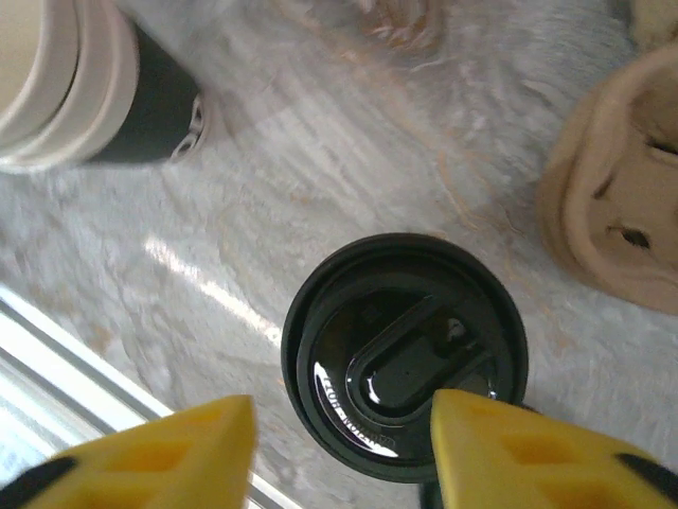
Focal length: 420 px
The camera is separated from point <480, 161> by 24 centimetres.
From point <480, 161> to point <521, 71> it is 6 centimetres.
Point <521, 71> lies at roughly 24 centimetres from the camera.
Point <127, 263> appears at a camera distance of 28 centimetres.
